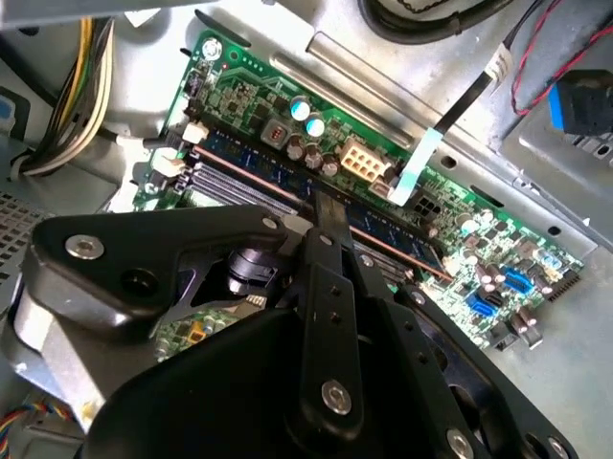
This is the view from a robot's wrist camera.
- What's the distance between the surface at 239,184 and the surface at 485,369, in inches? Reply in plain English.
- From the surface at 239,184 to the surface at 485,369 it is 4.8 inches.
- Depth estimate for the surface at 485,369, please. Give it in inches. Reply in plain English.
- The photo places the surface at 485,369 at a depth of 3.8 inches.
- How far away from the viewer does the surface at 239,184 sit, in inches? Reply in plain English.
- The distance between the camera and the surface at 239,184 comes out to 6.8 inches.
